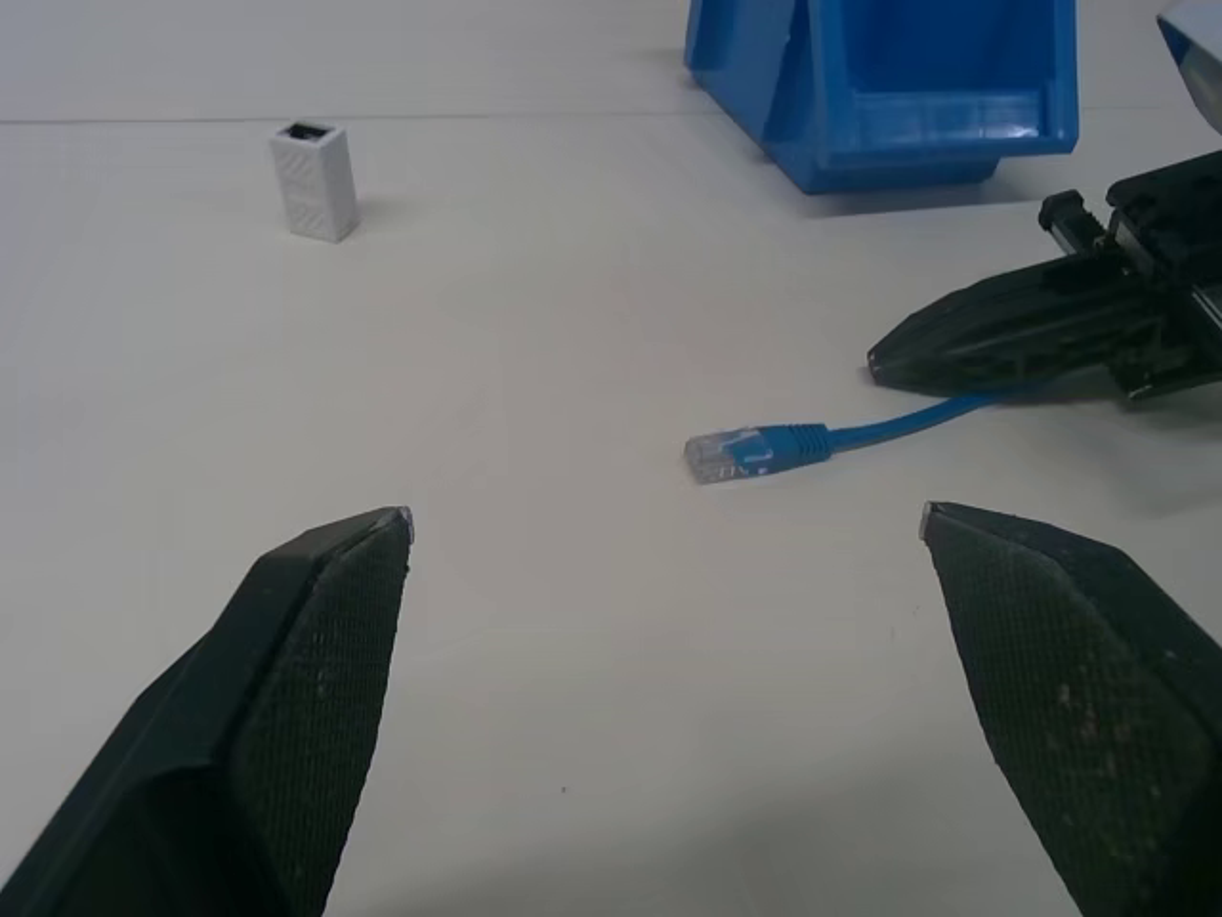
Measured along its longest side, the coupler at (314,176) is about 3.7 cm.
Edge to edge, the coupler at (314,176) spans 2.3 cm.
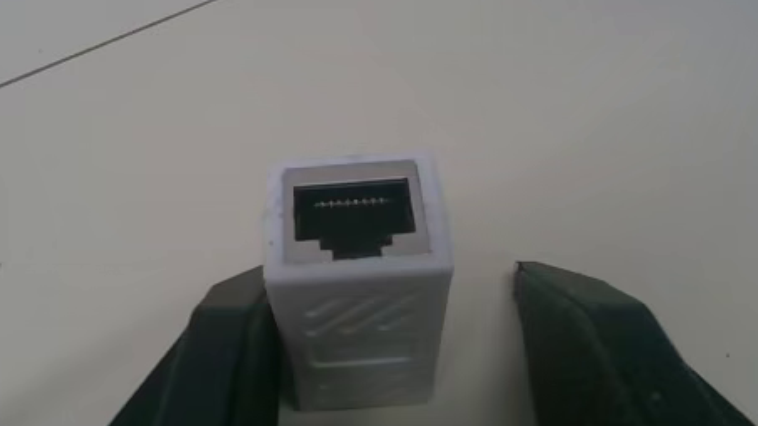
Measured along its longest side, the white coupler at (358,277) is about 3.4 cm.
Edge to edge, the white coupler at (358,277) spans 2.1 cm.
